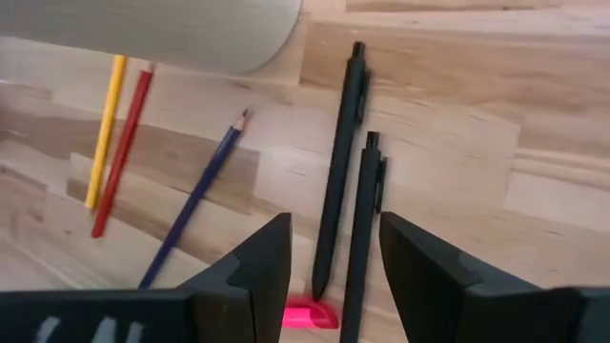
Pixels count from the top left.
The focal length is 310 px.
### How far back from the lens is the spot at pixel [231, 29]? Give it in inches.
approximately 6 in

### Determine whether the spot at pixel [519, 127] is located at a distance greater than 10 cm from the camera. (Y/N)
Y

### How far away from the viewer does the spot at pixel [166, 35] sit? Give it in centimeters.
approximately 13 cm

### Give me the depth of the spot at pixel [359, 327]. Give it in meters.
approximately 0.17 m

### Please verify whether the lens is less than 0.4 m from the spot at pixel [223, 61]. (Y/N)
Y

